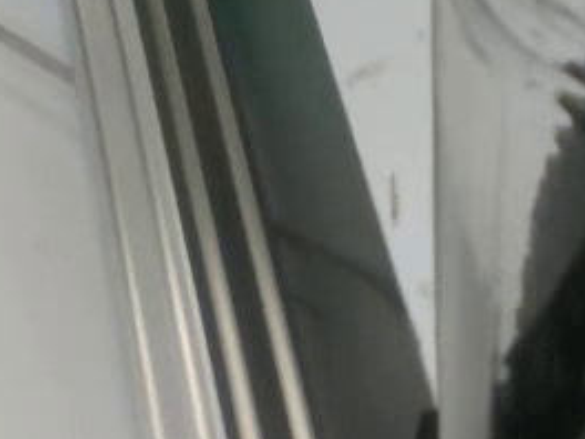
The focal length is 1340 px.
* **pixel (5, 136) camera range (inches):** 27.4
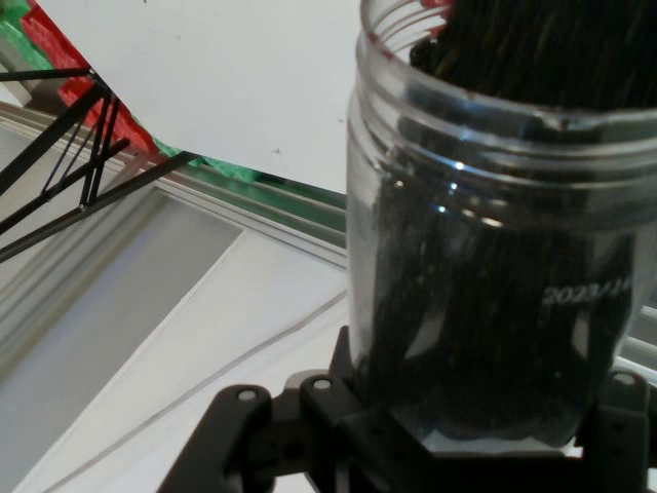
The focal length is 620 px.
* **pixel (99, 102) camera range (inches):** 37.4
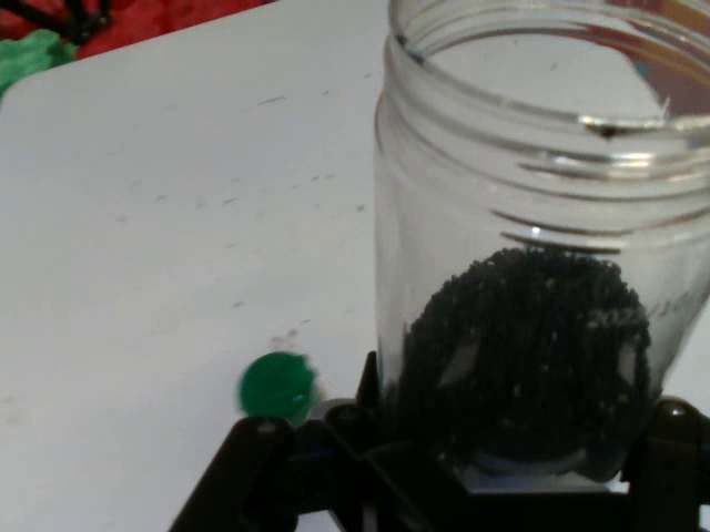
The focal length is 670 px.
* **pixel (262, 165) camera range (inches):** 22.3
